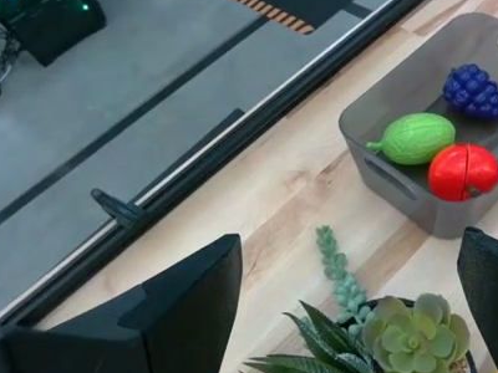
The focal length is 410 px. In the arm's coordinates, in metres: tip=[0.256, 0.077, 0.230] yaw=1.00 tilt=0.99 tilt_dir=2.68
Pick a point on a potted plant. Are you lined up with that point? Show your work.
Potted plant: pixel (387, 351)
Where the gripper would land, going straight down: (371, 370)
Error right in the image ≈ 0.010 m
Error up in the image ≈ 0.011 m
Image right, in the arm's axes = (cos(yaw), sin(yaw)) = (cos(1.00), sin(1.00)) = (0.540, 0.841)
Image up, in the arm's axes = (-sin(yaw), cos(yaw)) = (-0.841, 0.540)
Move = error right × image right + error up × image up = 0.010 × (0.540, 0.841) + 0.011 × (-0.841, 0.540) = (-0.004, 0.014) m
New position = tip + move = (0.256, 0.077) + (-0.004, 0.014) = (0.252, 0.091) m
Distance to move = √((-0.004)² + 0.014²) = 0.015 m
Lined up (within 0.02 m)? 0.015 < 0.02, so yes
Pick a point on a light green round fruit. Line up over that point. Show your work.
Light green round fruit: pixel (421, 133)
Where the gripper would land, going straight down: (371, 370)
Error right in the image ≈ 0.063 m
Error up in the image ≈ 0.204 m
Image right, in the arm's axes = (cos(yaw), sin(yaw)) = (cos(1.00), sin(1.00)) = (0.540, 0.841)
Image up, in the arm's axes = (-sin(yaw), cos(yaw)) = (-0.841, 0.540)
Move = error right × image right + error up × image up = 0.063 × (0.540, 0.841) + 0.204 × (-0.841, 0.540) = (-0.138, 0.163) m
New position = tip + move = (0.256, 0.077) + (-0.138, 0.163) = (0.118, 0.240) m
Distance to move = √((-0.138)² + 0.163²) = 0.214 m
Lined up before the move (within 0.02 m)? 0.214 ≥ 0.02, so no
